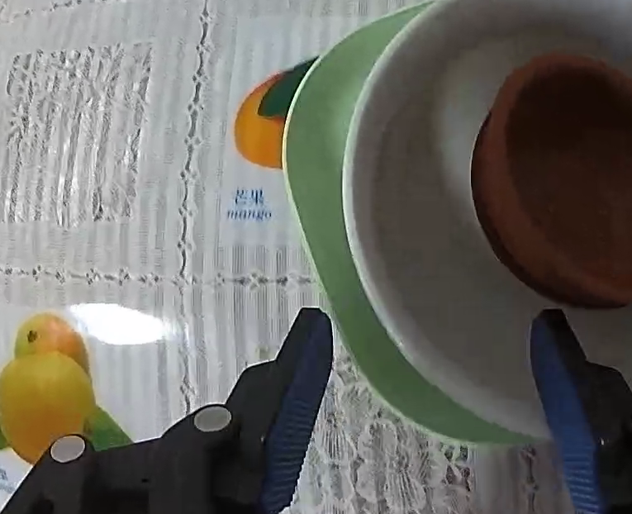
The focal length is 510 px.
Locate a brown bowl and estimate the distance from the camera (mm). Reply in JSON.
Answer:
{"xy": [589, 181], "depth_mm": 118}

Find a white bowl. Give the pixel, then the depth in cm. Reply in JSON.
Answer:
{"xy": [424, 230], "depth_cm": 11.8}

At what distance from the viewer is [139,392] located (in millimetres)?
181

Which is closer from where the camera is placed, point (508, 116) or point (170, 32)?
point (508, 116)

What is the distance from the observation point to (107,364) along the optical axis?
184 millimetres

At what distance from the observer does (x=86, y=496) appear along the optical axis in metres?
0.071

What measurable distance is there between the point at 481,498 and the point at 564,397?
10.0 cm

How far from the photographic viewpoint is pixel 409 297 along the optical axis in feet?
0.369

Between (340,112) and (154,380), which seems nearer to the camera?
(340,112)

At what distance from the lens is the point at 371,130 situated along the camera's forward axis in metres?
0.112

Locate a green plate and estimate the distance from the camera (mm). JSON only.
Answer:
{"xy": [316, 181], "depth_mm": 147}

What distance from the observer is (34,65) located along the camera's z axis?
7.96 inches

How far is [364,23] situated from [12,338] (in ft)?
0.649

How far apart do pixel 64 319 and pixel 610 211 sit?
0.645 feet

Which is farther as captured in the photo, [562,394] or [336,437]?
[336,437]

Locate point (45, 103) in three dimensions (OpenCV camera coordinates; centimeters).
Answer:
(-12.5, -6.2, 19.9)

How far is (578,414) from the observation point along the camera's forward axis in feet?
0.254

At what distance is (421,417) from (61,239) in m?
0.153

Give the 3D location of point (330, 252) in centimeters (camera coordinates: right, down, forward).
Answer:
(0.4, -0.1, 14.3)

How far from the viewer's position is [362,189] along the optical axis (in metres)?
0.111
